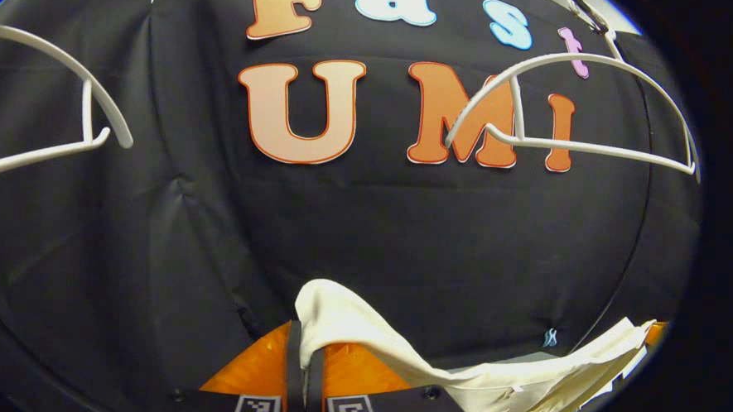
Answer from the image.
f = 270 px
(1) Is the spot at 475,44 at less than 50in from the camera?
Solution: Yes
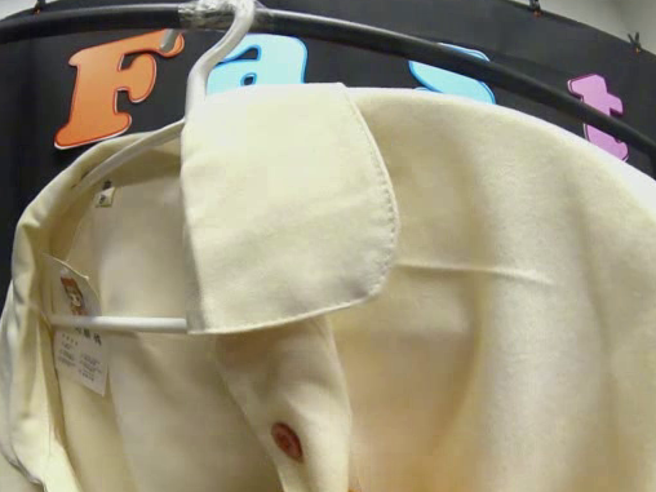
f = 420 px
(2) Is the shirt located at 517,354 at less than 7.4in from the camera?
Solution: Yes
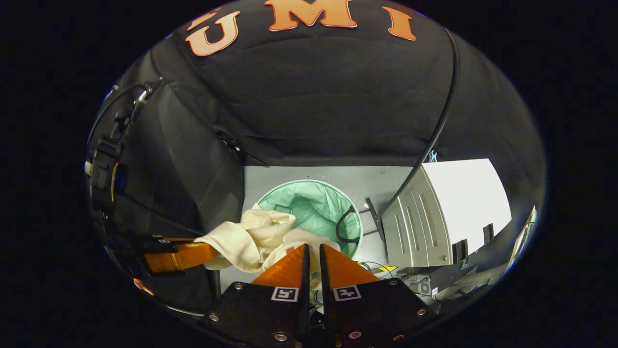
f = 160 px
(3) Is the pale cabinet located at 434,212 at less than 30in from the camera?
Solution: Yes
